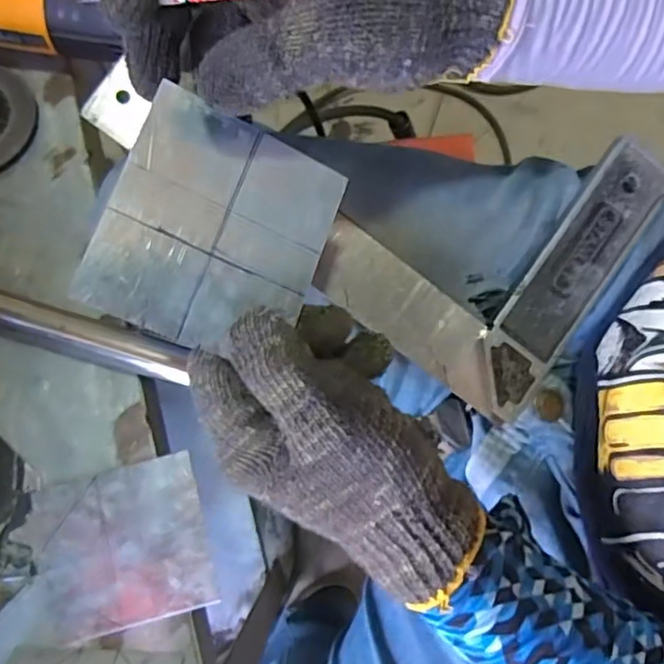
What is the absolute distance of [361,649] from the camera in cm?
39.2

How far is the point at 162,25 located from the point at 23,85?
9.94 inches

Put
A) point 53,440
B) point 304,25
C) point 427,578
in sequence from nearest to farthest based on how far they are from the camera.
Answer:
point 304,25 < point 427,578 < point 53,440

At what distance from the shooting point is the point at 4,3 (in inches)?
15.60

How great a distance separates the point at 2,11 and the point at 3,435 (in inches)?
10.97

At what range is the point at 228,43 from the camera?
23.1 centimetres

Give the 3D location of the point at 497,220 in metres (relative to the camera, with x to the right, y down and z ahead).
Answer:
(0.098, -0.066, 0.361)

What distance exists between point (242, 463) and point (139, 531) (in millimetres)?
161

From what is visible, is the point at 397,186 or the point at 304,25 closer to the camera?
the point at 304,25

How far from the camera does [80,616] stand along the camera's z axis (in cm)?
36.7

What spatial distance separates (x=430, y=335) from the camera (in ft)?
1.172

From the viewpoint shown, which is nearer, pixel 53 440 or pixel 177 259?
pixel 177 259

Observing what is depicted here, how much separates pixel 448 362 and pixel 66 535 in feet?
0.840

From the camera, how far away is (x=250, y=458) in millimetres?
252

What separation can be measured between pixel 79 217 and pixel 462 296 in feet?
0.870

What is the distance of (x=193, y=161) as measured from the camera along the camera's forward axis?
260 mm

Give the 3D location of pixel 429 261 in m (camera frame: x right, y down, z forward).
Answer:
(0.057, -0.041, 0.356)

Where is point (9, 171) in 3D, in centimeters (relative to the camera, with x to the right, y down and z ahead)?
(-22.7, -11.3, 42.4)

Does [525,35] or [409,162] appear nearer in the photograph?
[525,35]

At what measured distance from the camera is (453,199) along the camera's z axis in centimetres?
36.1

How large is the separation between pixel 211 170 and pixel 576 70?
0.618ft

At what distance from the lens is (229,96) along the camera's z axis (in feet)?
0.774

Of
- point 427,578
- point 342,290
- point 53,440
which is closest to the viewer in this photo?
point 427,578
